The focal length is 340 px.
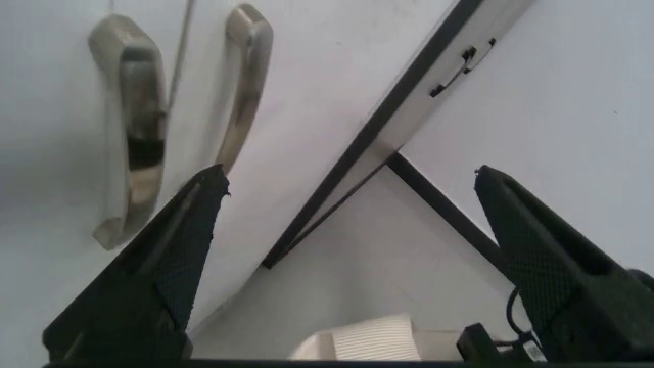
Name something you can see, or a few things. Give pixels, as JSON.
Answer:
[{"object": "handles", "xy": [134, 133]}]

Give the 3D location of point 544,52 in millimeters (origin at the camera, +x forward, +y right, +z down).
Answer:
(861, 581, -355)

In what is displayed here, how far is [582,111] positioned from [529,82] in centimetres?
15.2

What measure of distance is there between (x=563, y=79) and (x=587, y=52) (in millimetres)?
73

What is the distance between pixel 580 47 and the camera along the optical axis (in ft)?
2.67

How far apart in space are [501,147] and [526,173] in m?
0.11

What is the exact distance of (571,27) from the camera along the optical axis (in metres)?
0.80

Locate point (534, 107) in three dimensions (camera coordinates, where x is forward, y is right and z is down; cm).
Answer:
(90.7, 58.5, -22.1)

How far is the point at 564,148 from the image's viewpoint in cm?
91.0

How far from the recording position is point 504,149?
98.9 cm

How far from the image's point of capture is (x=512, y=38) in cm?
88.0

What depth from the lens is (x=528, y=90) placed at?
2.944 feet

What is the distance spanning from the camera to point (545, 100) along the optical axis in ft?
2.92

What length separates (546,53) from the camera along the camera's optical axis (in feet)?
2.82

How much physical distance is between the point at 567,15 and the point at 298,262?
2.918ft
